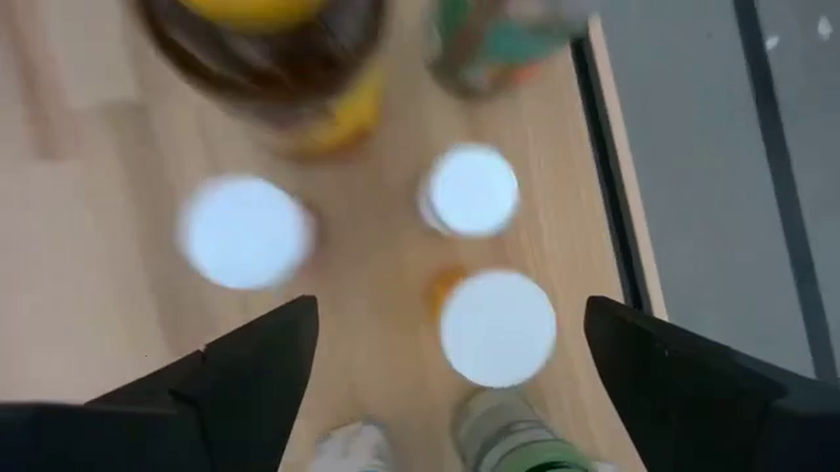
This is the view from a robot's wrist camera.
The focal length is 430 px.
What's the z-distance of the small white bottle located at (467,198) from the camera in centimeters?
Roughly 16 cm.

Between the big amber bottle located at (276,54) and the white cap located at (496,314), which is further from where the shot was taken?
The white cap.

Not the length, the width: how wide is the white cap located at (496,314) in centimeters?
Roughly 4 cm.

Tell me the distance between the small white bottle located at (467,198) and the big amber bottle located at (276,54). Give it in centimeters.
Roughly 8 cm.

